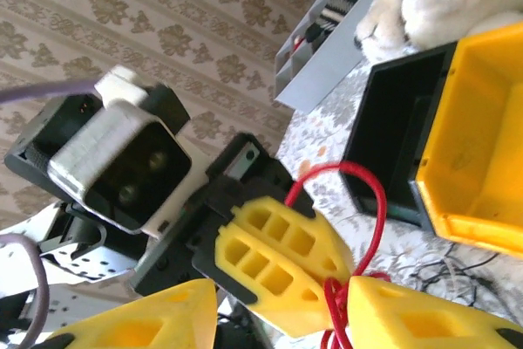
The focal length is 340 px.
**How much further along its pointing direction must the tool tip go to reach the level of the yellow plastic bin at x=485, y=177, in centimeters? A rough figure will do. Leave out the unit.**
22

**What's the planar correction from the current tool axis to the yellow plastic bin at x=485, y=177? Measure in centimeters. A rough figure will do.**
right 20; down 8

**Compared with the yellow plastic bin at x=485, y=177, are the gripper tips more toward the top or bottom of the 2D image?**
bottom

